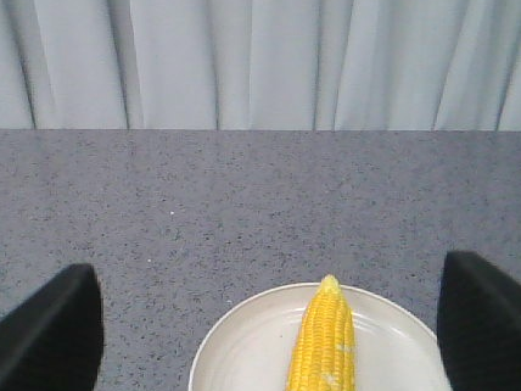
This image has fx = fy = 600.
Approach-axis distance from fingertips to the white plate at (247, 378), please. Approx. 261 millimeters
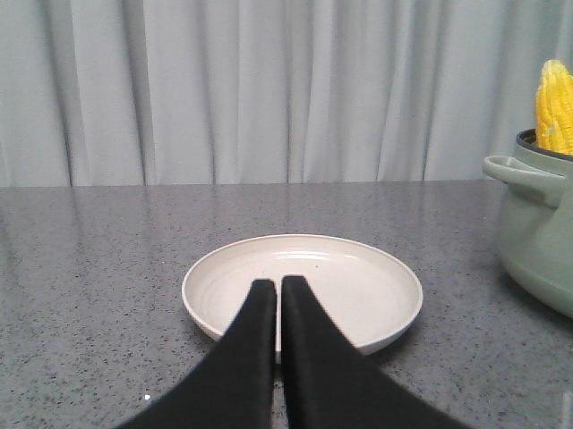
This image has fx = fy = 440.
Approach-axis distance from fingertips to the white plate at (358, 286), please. Approx. 240 millimeters
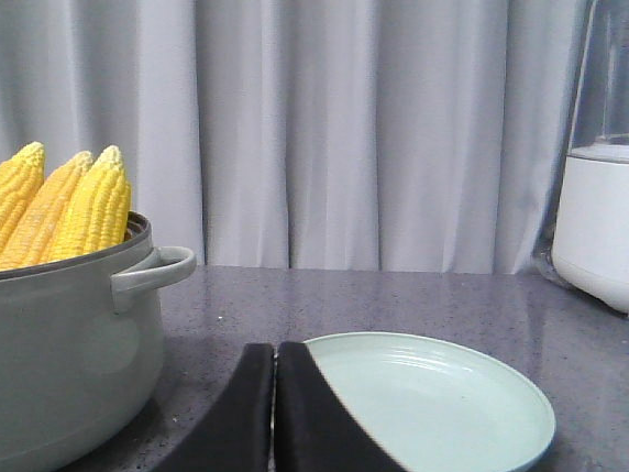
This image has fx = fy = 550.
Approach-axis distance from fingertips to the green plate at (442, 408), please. Approx. 218 millimeters
